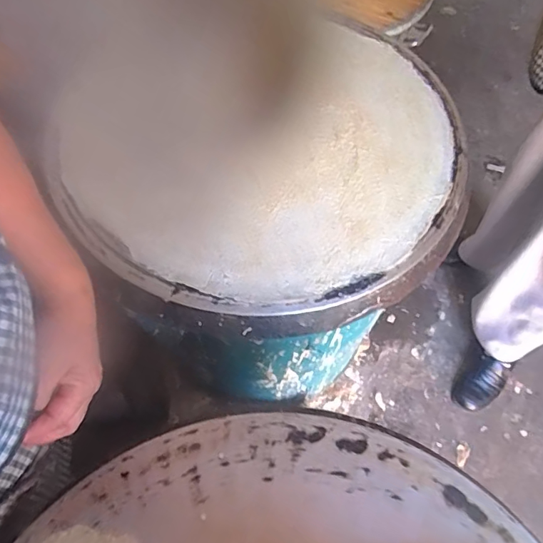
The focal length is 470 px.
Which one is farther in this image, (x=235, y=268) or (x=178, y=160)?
(x=178, y=160)

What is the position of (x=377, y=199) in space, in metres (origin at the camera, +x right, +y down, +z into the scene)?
(0.150, -0.102, 0.668)

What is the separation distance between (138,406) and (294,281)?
76.2 cm

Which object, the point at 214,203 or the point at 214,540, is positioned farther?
the point at 214,203

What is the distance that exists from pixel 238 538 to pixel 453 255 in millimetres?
1205

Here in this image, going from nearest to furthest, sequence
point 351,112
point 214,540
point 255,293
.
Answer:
1. point 214,540
2. point 255,293
3. point 351,112

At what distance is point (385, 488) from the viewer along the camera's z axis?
0.477 metres

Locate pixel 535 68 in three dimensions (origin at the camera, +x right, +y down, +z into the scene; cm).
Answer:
(44.8, -34.4, 81.1)

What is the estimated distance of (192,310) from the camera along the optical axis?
0.589 metres

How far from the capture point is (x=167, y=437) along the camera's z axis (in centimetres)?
49.4

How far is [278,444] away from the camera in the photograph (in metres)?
0.494

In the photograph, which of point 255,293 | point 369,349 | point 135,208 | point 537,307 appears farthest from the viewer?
point 369,349

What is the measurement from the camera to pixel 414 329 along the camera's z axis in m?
1.380

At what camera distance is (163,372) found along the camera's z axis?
120.6 cm

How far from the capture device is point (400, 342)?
1355 millimetres

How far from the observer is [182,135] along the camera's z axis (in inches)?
28.84

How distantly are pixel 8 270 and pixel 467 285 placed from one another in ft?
4.377

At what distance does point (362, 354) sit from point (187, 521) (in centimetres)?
92.2

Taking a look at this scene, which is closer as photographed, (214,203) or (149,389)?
(214,203)

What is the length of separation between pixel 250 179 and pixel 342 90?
9.21 inches

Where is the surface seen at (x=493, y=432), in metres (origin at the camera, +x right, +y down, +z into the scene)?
(0.584, 0.422, 1.243)

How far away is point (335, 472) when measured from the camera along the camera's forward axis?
48.1cm

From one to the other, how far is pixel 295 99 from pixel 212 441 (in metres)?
0.534
